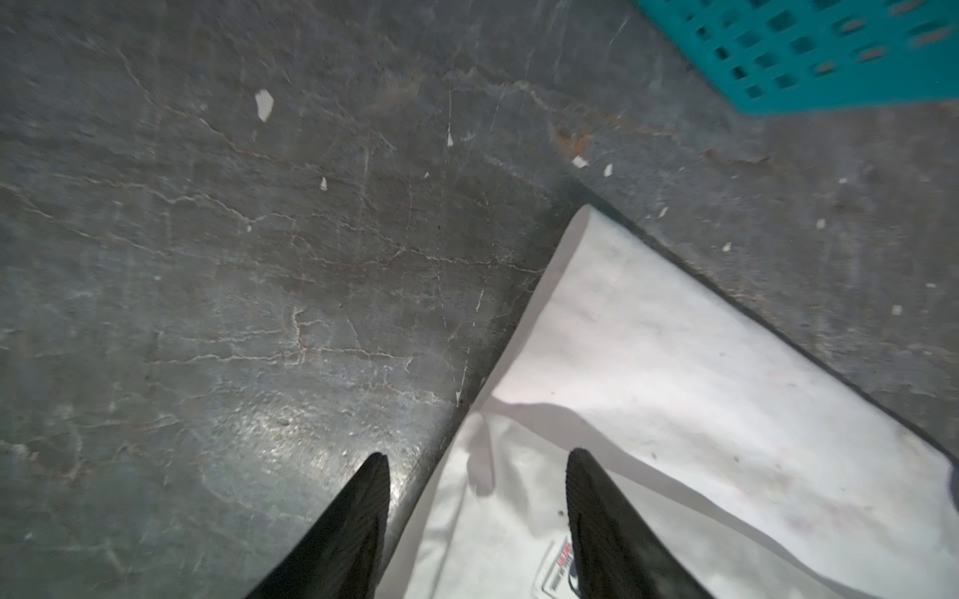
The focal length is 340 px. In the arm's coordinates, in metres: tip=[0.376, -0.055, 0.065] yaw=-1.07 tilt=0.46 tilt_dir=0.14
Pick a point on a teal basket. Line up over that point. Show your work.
Teal basket: pixel (787, 55)
Where the gripper would land: (453, 406)
Error right in the image: about 0.112 m
Error up in the image: about 0.125 m
Image right, in the arm's axes = (cos(yaw), sin(yaw)) = (cos(-1.07), sin(-1.07)) = (0.480, -0.877)
Image up, in the arm's axes = (-sin(yaw), cos(yaw)) = (0.877, 0.480)
Move = error right * image right + error up * image up = 0.112 * (0.480, -0.877) + 0.125 * (0.877, 0.480) = (0.163, -0.038) m
Goal = tip + move = (0.376, -0.055) + (0.163, -0.038) = (0.539, -0.093) m
Distance to move = sqrt(0.163^2 + (-0.038)^2) = 0.167 m
Lined up before moving (within 0.02 m)? 0.167 >= 0.02, so no
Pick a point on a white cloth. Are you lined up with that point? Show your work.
White cloth: pixel (784, 487)
Where the gripper would land: (453, 406)
Error right in the image: about 0.171 m
Error up in the image: about -0.050 m
Image right, in the arm's axes = (cos(yaw), sin(yaw)) = (cos(-1.07), sin(-1.07)) = (0.480, -0.877)
Image up, in the arm's axes = (-sin(yaw), cos(yaw)) = (0.877, 0.480)
Move = error right * image right + error up * image up = 0.171 * (0.480, -0.877) + (-0.050) * (0.877, 0.480) = (0.038, -0.174) m
Goal = tip + move = (0.376, -0.055) + (0.038, -0.174) = (0.414, -0.229) m
Distance to move = sqrt(0.038^2 + (-0.174)^2) = 0.178 m
Lined up (within 0.02 m)? 0.178 >= 0.02, so no
